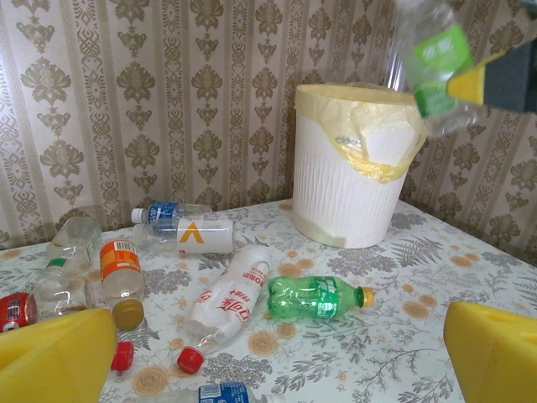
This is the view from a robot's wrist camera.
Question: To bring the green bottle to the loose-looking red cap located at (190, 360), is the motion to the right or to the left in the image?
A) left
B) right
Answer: A)

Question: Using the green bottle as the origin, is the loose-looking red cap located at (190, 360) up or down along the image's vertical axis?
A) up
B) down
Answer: B)

